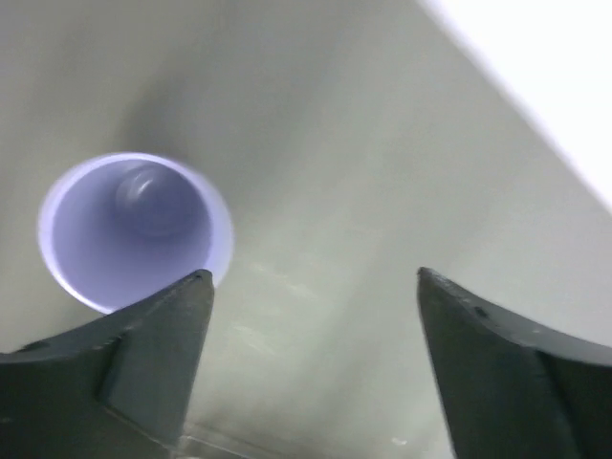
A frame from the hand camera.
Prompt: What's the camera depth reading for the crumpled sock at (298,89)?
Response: Not found

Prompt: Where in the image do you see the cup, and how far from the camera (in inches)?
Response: (134,230), 11.1 in

